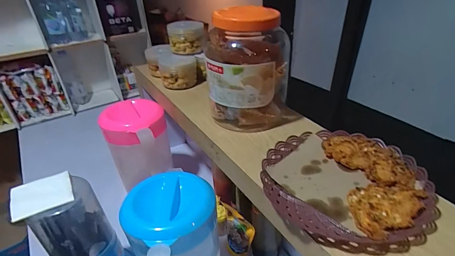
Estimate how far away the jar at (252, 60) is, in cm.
55.1
